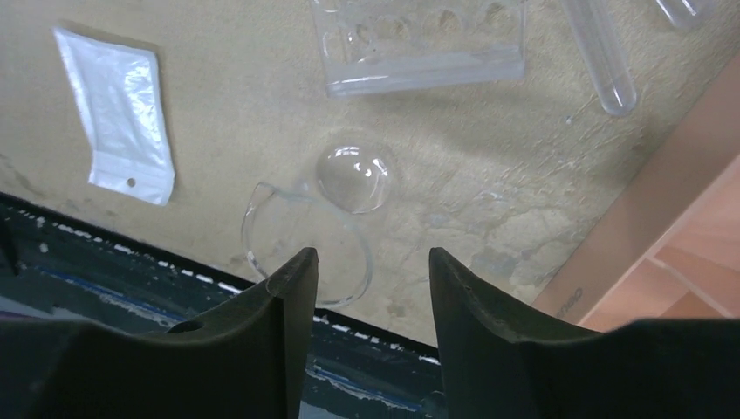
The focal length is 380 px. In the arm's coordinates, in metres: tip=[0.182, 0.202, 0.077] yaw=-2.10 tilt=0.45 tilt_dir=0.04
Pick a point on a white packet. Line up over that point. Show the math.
White packet: at (112, 70)
Spot straight below the gripper: (405, 184)
Gap right in the image ≈ -0.165 m
Gap up in the image ≈ 0.055 m
Image right, in the arm's axes = (cos(yaw), sin(yaw)) = (cos(-2.10), sin(-2.10)) = (-0.505, -0.863)
Image up, in the arm's axes = (-sin(yaw), cos(yaw)) = (0.863, -0.505)
Move = gap right × image right + gap up × image up = -0.165 × (-0.505, -0.863) + 0.055 × (0.863, -0.505) = (0.131, 0.115) m
Target = tip + move = (0.182, 0.202) + (0.131, 0.115) = (0.313, 0.317) m
Length of the move = √(0.131² + 0.115²) = 0.174 m
Lined up before moving (within 0.02 m)? 0.174 ≥ 0.02, so no
